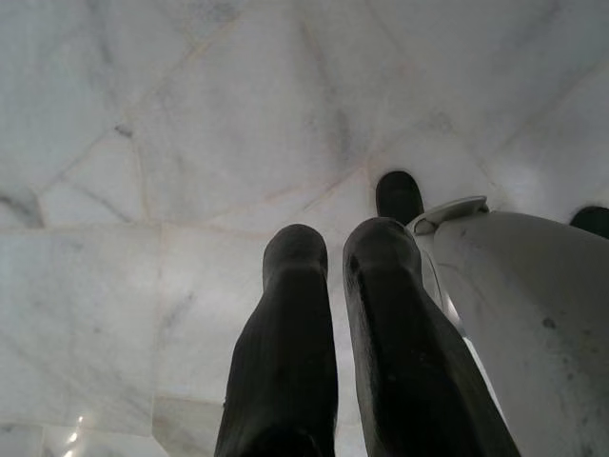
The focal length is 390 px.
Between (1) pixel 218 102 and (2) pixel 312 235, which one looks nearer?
(2) pixel 312 235

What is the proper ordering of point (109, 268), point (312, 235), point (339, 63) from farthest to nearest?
point (109, 268), point (339, 63), point (312, 235)

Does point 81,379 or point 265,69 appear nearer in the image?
point 265,69

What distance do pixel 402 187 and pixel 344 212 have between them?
9.8cm

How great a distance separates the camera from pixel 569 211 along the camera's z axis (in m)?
0.593

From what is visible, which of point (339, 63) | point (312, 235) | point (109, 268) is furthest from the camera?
point (109, 268)

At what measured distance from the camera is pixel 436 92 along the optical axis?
586mm

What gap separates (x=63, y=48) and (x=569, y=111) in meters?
0.801

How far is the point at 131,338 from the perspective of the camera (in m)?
0.701

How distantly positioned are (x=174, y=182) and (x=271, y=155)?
170 mm

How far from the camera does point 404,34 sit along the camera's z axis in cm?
58.1

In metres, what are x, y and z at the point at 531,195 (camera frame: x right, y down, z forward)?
(0.342, -0.049, 0.594)

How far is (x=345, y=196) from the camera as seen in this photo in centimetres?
61.9

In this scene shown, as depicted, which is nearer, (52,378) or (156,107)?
(156,107)

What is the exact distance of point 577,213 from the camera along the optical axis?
1.942 feet

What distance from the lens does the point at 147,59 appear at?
62.4 centimetres

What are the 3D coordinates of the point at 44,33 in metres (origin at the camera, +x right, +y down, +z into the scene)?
(-0.434, -0.319, 0.641)

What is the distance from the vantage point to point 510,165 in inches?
23.20

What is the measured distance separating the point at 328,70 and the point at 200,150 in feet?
0.787

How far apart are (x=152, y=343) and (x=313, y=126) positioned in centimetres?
47.4

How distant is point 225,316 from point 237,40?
0.452 metres

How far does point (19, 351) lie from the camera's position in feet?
2.382

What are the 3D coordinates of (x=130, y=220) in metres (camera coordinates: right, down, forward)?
(-0.302, -0.013, 0.666)
